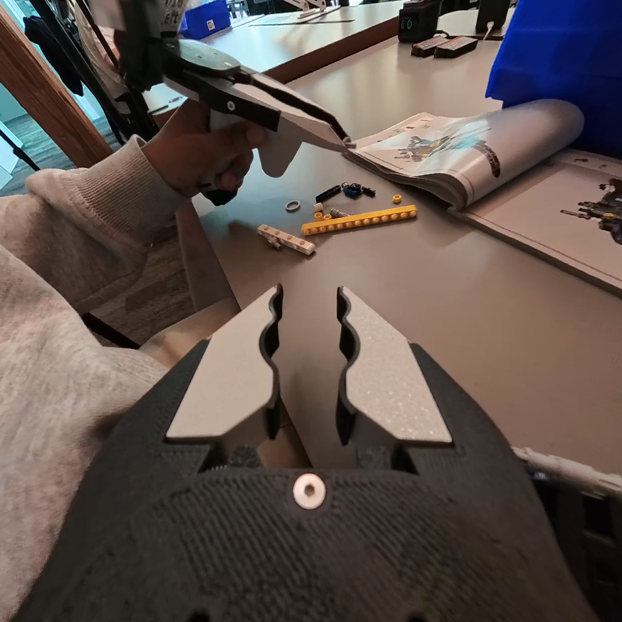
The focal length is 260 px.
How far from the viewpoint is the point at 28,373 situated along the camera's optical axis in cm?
13.0

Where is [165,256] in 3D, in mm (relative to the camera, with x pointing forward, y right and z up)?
(1564, -871, 329)

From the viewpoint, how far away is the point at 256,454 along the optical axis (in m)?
0.059

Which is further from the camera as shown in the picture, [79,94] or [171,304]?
[79,94]

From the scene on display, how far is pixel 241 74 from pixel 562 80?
0.888ft

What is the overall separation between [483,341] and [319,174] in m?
0.258

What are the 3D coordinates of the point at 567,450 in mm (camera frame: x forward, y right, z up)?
(116, 115, -62)

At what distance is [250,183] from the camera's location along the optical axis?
1.110ft

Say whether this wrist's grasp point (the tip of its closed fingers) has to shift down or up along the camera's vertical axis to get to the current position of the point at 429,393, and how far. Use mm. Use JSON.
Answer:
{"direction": "down", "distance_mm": 38}

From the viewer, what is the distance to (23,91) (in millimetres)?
1149

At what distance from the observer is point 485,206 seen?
8.43 inches

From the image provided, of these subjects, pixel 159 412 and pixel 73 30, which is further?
pixel 73 30

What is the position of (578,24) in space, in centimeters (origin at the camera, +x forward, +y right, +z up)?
(19.3, 19.7, 21.2)

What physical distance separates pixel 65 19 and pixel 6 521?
205.2 centimetres

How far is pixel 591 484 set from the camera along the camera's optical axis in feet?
0.267

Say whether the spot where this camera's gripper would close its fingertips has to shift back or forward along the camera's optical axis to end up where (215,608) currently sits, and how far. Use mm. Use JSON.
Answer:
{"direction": "back", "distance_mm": 115}

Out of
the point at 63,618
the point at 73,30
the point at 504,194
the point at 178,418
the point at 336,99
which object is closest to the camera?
the point at 63,618

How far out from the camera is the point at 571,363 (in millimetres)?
137

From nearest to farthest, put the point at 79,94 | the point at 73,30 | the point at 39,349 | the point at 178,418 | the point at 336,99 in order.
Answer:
1. the point at 178,418
2. the point at 39,349
3. the point at 336,99
4. the point at 73,30
5. the point at 79,94

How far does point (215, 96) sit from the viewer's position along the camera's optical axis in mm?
194

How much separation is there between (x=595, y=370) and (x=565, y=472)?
83 millimetres

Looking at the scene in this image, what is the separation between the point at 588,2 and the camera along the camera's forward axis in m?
0.183

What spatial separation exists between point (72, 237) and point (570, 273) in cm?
39.9

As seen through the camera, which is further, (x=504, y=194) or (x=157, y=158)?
(x=157, y=158)

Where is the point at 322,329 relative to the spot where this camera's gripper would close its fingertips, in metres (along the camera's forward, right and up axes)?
(0.030, 0.008, -0.027)

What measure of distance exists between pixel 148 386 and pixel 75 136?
1831 millimetres

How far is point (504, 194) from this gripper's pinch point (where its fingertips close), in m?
0.192
